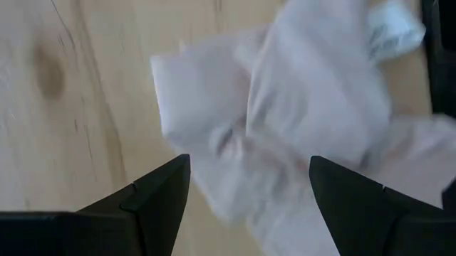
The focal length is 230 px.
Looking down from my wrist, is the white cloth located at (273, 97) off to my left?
No.
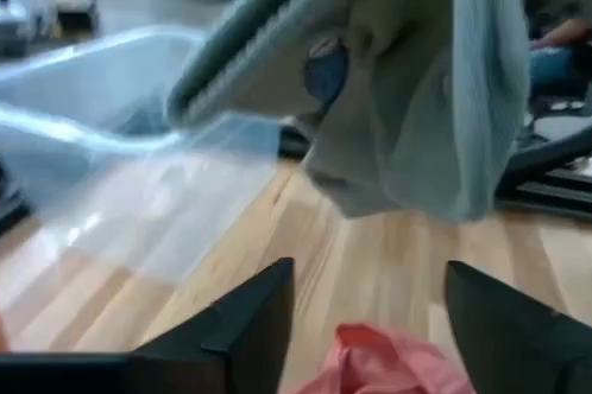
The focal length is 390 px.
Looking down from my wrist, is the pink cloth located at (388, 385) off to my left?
No.
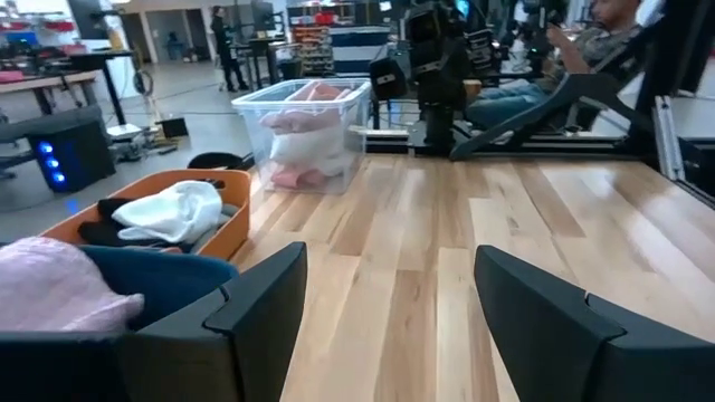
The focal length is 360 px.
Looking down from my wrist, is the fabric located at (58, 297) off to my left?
Yes.
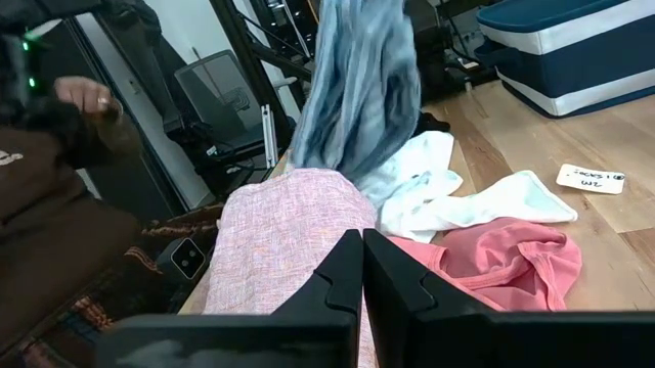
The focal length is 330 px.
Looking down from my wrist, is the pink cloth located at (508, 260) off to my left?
No.
